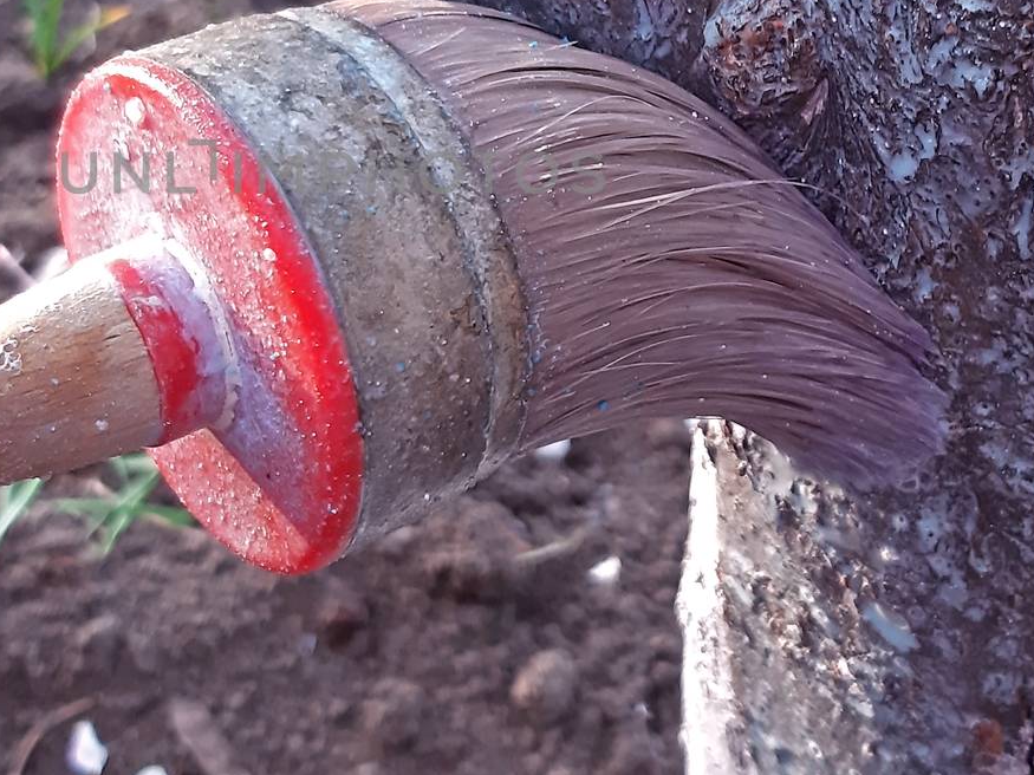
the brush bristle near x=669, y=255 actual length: 7.3 centimeters
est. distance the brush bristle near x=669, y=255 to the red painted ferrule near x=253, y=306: 4.2 centimeters
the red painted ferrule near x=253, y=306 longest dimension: 5.3 centimeters
